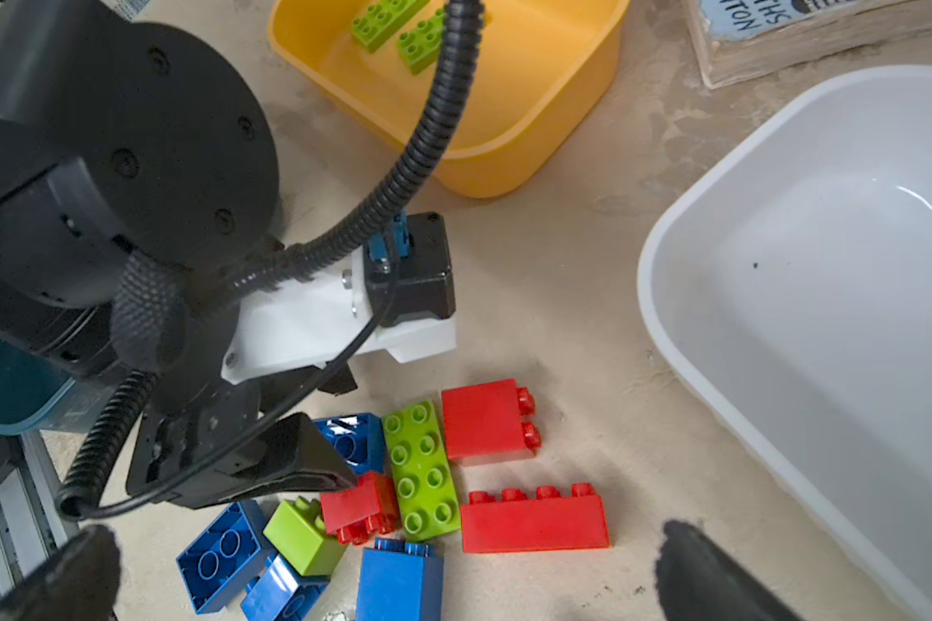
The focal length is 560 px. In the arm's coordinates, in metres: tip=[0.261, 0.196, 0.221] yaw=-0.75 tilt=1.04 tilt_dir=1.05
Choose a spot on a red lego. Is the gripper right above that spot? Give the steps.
Red lego: pixel (521, 524)
Where the gripper would land: (551, 592)
Offset right in the picture ≈ -0.005 m
Offset up in the picture ≈ 0.025 m
Picture right, in the arm's axes = (cos(yaw), sin(yaw)) = (cos(-0.75), sin(-0.75)) = (0.732, -0.682)
Picture up, in the arm's axes = (-sin(yaw), cos(yaw)) = (0.682, 0.732)
Move = offset right × picture right + offset up × picture up = -0.005 × (0.732, -0.682) + 0.025 × (0.682, 0.732) = (0.013, 0.022) m
Target = tip + move = (0.261, 0.196) + (0.013, 0.022) = (0.274, 0.218) m
Length of the move = √(0.013² + 0.022²) = 0.026 m
Lined up (within 0.02 m)? 0.026 ≥ 0.02, so no
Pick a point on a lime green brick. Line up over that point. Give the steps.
Lime green brick: pixel (417, 451)
Where the gripper would land: (551, 592)
Offset right in the picture ≈ -0.061 m
Offset up in the picture ≈ 0.062 m
Picture right, in the arm's axes = (cos(yaw), sin(yaw)) = (cos(-0.75), sin(-0.75)) = (0.732, -0.682)
Picture up, in the arm's axes = (-sin(yaw), cos(yaw)) = (0.682, 0.732)
Move = offset right × picture right + offset up × picture up = -0.061 × (0.732, -0.682) + 0.062 × (0.682, 0.732) = (-0.002, 0.087) m
Target = tip + move = (0.261, 0.196) + (-0.002, 0.087) = (0.259, 0.283) m
Length of the move = √((-0.002)² + 0.087²) = 0.087 m
Lined up before the move (within 0.02 m)? 0.087 ≥ 0.02, so no
